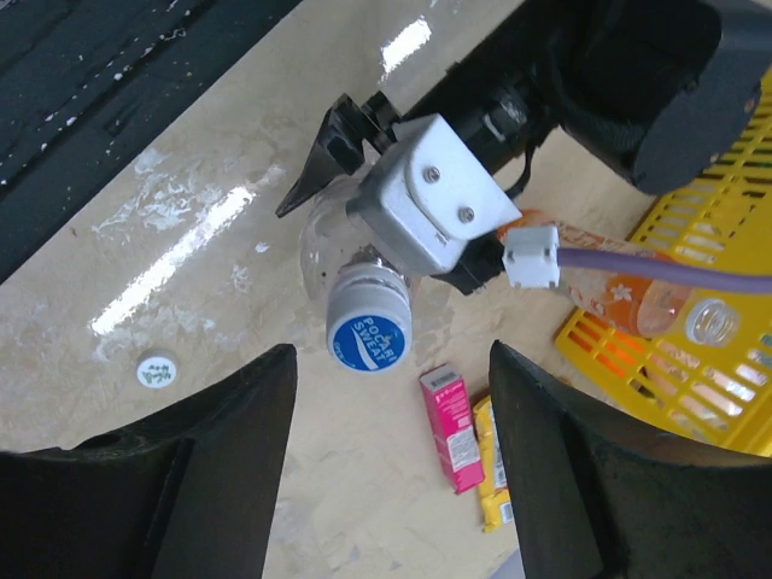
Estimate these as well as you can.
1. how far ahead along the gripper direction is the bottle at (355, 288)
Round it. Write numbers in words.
Three centimetres.
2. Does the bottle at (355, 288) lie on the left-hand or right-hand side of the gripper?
Left.
